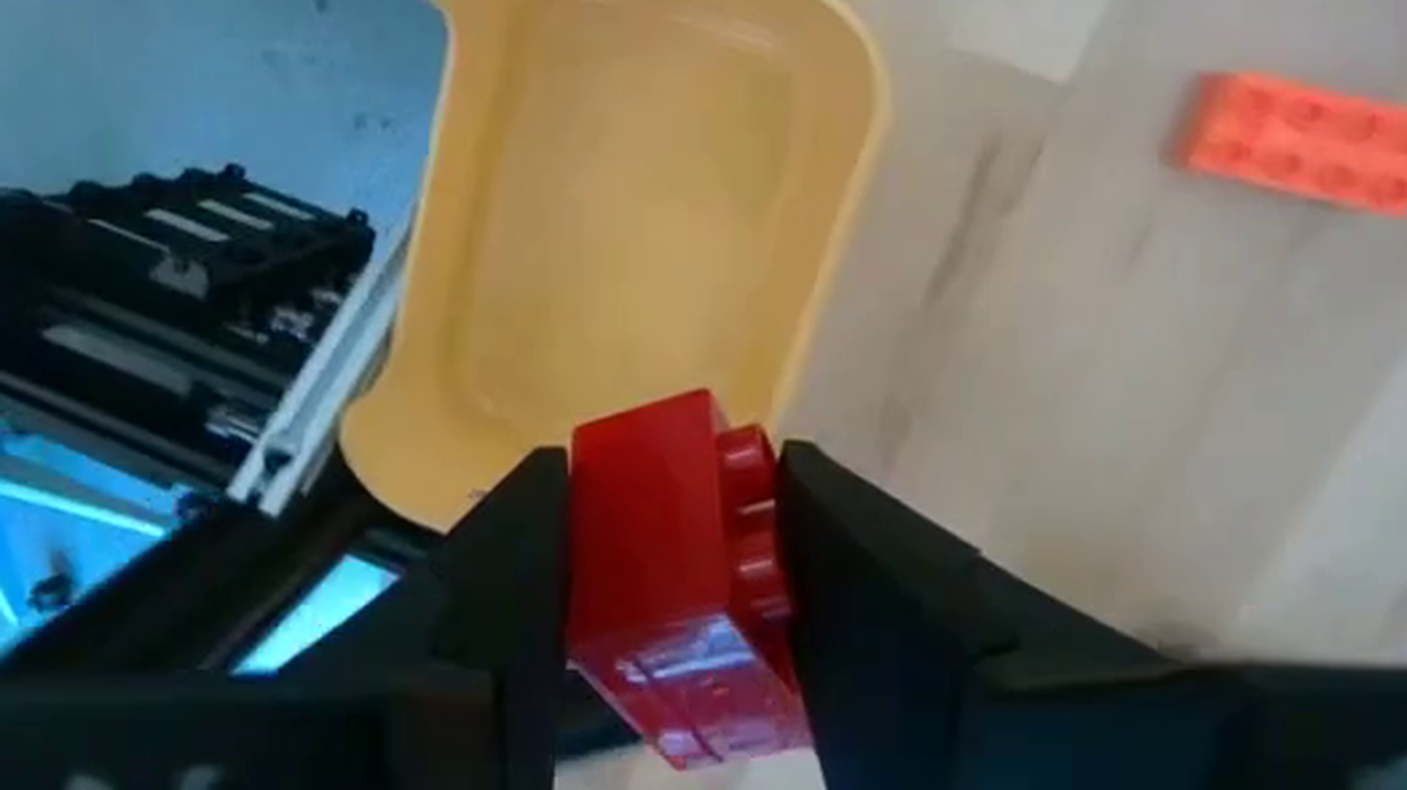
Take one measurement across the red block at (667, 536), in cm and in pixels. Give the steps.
True size ~ 4.5 cm
Edges: (651, 406), (697, 767)
Size in the image = sqrt((697 - 651)**2 + (767 - 406)**2) = 364 px
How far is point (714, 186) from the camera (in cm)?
33.8
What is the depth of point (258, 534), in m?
0.29
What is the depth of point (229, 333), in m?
0.42
